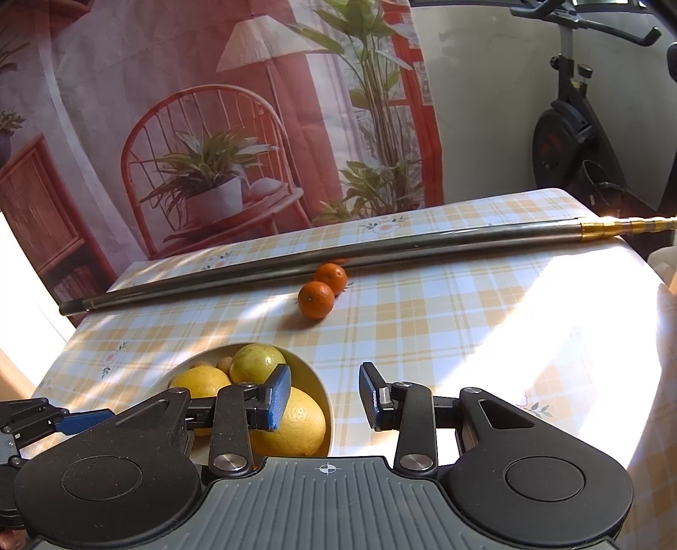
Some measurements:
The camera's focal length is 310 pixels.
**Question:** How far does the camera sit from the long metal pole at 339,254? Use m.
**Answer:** 0.373 m

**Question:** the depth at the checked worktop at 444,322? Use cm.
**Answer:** 28.0 cm

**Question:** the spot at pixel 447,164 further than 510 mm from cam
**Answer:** Yes

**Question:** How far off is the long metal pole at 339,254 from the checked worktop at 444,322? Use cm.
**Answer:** 15.2 cm

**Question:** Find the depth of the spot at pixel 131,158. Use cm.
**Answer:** 57.0 cm

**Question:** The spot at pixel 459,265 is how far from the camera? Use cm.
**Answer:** 33.6 cm

